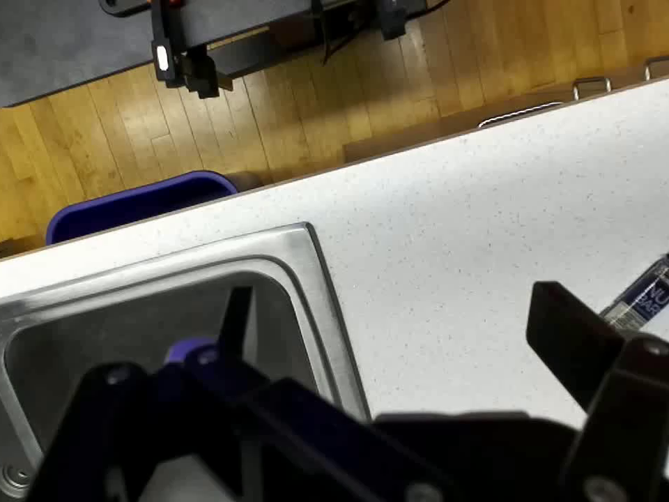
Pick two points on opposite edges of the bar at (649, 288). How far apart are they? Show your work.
Physical span ≈ 3.7 cm
Endpoints: (640, 276), (663, 308)
Span in the image = sqrt((663 - 640)^2 + (308 - 276)^2) = 39 px
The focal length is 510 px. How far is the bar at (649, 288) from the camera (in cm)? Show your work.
Depth = focal length * physical span / span in the image = 510 * 3.7 / 39 = 48.4 cm
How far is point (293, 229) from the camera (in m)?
0.53
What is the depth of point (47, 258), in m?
0.57
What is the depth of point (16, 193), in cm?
146.4
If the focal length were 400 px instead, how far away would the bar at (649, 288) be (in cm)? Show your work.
Depth = focal length * physical span / span in the image = 400 * 3.7 / 39 = 37.9 cm
